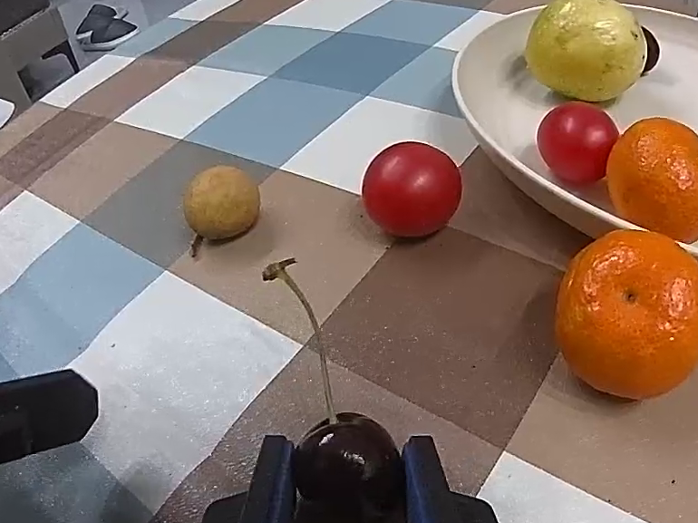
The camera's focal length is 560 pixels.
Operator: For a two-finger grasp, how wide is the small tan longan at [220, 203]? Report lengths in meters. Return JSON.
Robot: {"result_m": 0.027}
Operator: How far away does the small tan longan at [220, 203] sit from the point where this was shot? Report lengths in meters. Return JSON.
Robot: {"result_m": 0.181}
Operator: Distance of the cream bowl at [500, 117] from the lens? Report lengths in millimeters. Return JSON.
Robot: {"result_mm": 212}
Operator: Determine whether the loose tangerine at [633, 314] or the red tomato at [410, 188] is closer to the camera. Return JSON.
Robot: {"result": "loose tangerine"}
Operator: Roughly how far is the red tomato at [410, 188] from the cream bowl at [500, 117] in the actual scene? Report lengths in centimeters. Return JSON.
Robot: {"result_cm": 7.8}
